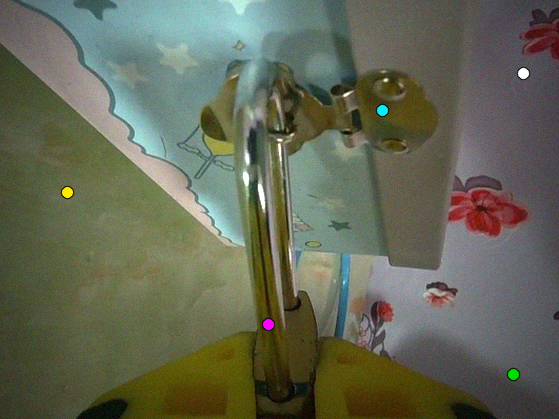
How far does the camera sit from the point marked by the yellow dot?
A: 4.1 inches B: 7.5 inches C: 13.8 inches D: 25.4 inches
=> A: 4.1 inches
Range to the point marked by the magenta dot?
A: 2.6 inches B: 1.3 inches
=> A: 2.6 inches
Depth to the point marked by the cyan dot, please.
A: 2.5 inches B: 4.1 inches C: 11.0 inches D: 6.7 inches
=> A: 2.5 inches
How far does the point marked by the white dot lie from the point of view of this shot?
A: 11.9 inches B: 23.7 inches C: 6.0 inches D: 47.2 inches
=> B: 23.7 inches
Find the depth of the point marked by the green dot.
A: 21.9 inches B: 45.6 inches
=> A: 21.9 inches
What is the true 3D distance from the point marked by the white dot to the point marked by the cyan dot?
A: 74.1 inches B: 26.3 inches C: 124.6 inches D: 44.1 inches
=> B: 26.3 inches
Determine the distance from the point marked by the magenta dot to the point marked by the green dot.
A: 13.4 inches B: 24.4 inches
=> B: 24.4 inches
